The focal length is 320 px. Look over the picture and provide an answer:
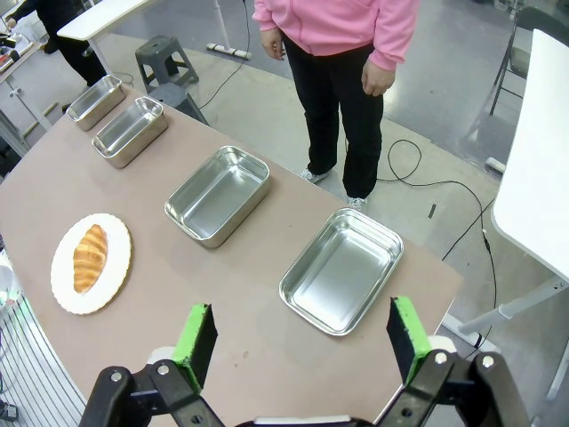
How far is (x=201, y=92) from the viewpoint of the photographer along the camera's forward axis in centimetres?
224.4

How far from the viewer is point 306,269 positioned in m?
0.51

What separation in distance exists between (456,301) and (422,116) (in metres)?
1.16

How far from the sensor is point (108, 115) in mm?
817

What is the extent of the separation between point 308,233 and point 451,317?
1020 millimetres

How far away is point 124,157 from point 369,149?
2.970ft

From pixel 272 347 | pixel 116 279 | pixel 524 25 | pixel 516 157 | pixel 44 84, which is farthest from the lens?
pixel 44 84

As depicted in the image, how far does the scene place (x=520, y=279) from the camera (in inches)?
49.60

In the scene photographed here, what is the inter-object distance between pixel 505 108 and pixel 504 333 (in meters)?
1.56

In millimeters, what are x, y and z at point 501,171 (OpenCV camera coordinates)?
(1254, -281, 1550)

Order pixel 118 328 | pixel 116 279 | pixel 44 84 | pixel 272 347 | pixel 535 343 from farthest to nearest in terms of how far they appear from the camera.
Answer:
1. pixel 44 84
2. pixel 535 343
3. pixel 116 279
4. pixel 118 328
5. pixel 272 347

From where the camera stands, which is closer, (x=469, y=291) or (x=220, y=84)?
(x=469, y=291)

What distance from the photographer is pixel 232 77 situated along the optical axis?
2.27 metres

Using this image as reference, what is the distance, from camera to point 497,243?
137.0cm

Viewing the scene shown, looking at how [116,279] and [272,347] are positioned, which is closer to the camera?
[272,347]

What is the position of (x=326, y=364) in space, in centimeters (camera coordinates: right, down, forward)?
(6.3, 21.7, 44.8)

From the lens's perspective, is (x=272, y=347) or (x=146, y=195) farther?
(x=146, y=195)

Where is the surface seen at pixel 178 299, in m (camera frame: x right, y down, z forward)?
(-0.186, 0.138, 0.527)

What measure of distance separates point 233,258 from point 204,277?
0.06 m

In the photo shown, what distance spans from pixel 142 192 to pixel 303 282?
404mm

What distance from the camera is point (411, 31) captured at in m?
0.64

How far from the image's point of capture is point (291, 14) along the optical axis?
72.1cm

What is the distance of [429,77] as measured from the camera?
2.00m
